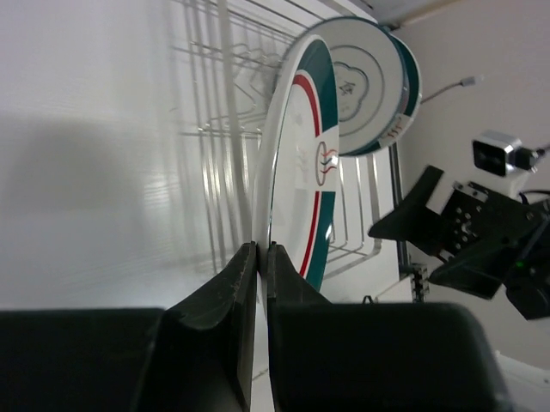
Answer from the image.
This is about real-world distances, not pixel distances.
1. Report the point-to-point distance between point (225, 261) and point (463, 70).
I'd say 88.7 cm.
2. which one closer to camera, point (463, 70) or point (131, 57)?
Point (131, 57) is closer.
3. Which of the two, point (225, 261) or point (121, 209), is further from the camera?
Point (225, 261) is further.
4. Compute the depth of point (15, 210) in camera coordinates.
I'd say 29.2 cm.
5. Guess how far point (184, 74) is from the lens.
42.7 cm from the camera.
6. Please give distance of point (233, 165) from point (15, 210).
roughly 26.1 cm
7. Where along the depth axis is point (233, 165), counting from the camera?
Around 48.4 cm.
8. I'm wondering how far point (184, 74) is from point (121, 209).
About 19.1 cm apart.
